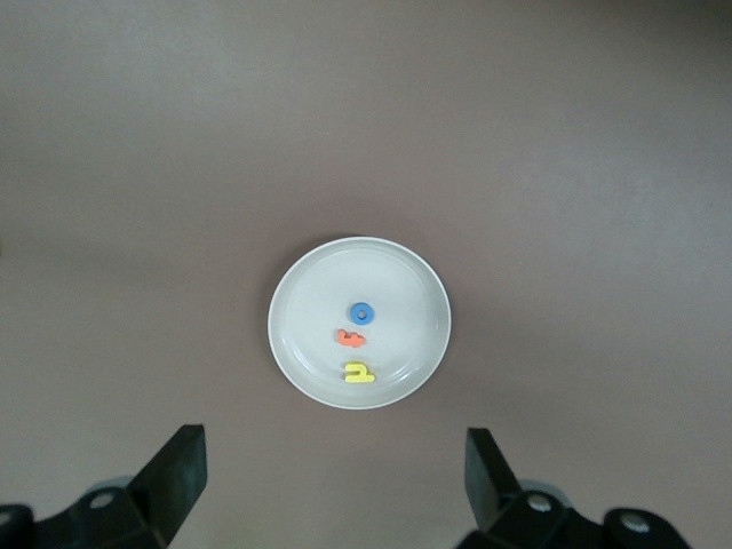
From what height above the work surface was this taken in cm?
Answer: 48
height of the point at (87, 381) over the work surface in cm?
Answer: 0
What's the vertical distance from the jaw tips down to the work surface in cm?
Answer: 33
